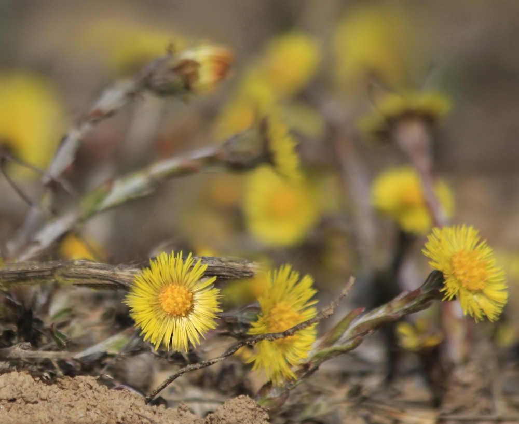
Operator: Measure how far the orange flower center located at (283, 320) and the yellow flower disc located at (467, 271) are from each other.
[A] 104 millimeters
[B] 48 millimeters
Robot: [B] 48 millimeters
Operator: gripper aperture needed for the orange flower center located at (283, 320)?
Robot: 11 millimeters
Operator: How far from the camera would you say the blurred yellow flower located at (283, 318) is?
[A] 207 millimeters
[B] 455 millimeters
Robot: [A] 207 millimeters
Operator: Okay, and how long is the yellow flower disc located at (467, 271)?
Robot: 27 millimeters
Operator: wondering how long the blurred yellow flower located at (283, 318) is
[A] 63 millimeters
[B] 30 millimeters
Robot: [B] 30 millimeters
